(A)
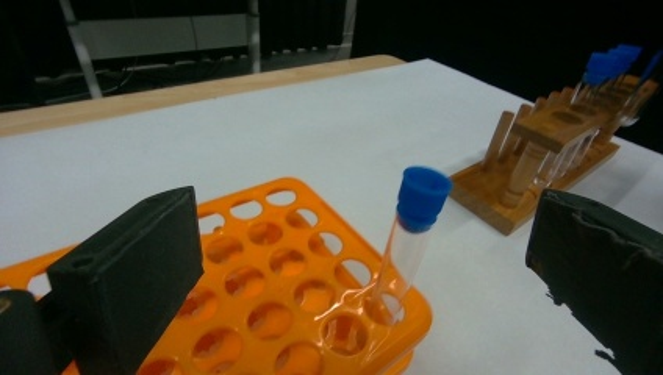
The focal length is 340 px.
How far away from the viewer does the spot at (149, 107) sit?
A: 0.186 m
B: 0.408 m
B
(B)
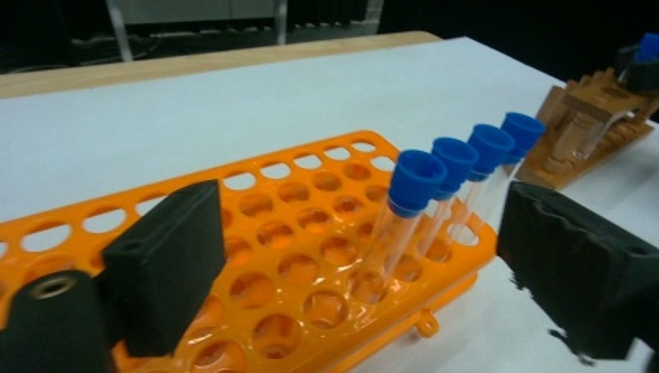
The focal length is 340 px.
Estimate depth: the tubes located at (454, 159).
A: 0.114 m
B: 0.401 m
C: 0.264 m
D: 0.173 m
A
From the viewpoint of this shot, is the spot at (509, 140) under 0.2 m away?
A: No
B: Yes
B
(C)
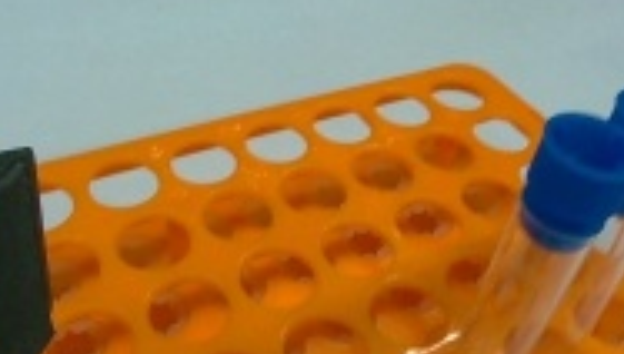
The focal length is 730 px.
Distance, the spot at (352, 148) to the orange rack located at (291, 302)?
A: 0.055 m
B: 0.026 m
A
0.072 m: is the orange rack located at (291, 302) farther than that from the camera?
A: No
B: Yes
B
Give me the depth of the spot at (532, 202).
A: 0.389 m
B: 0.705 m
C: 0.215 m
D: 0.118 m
D
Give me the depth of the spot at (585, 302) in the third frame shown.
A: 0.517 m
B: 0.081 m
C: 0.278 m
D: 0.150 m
D
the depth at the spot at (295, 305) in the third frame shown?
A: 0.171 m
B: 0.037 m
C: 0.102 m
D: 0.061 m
A
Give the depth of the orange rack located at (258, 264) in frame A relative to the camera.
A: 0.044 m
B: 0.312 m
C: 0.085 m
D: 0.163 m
D
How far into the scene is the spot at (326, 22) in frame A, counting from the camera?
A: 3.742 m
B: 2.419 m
B
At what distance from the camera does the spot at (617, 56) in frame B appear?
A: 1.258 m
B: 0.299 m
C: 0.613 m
B
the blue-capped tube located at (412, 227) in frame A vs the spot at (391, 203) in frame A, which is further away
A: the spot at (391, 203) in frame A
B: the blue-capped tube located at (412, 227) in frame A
A
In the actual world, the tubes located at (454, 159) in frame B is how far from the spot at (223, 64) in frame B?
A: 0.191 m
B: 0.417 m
B
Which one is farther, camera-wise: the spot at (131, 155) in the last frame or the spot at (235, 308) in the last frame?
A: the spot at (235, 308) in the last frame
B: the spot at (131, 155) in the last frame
B
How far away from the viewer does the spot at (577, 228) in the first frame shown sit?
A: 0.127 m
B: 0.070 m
B
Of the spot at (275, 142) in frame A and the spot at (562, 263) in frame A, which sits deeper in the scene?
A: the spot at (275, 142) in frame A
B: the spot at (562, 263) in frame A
A
